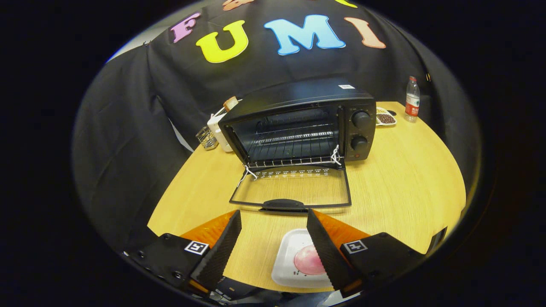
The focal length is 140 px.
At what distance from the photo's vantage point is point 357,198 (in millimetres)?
252

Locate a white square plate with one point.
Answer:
(290, 260)

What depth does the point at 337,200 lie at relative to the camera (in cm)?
26.5

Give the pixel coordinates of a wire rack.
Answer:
[294, 145]

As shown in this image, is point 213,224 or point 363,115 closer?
point 213,224

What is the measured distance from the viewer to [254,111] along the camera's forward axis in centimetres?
26.9

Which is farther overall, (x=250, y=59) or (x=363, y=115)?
(x=250, y=59)

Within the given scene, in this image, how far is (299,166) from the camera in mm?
360

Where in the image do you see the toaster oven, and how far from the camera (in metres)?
(298, 128), 0.463 metres

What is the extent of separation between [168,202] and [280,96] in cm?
60.5

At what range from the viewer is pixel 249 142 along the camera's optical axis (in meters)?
0.387

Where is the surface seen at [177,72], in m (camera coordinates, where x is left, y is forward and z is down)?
(0.635, 0.543, -0.635)

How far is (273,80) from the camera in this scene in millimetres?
592

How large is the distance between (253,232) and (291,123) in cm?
42.3

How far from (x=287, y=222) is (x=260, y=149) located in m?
0.254

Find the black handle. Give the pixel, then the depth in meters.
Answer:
(283, 205), 0.254 meters

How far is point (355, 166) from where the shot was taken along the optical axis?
310mm

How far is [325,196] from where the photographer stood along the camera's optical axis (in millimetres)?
281

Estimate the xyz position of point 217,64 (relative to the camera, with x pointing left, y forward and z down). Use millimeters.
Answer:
(318, 530, -581)

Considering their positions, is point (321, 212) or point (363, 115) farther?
point (321, 212)

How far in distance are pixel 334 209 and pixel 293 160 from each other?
162 millimetres

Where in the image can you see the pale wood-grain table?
(405,179)
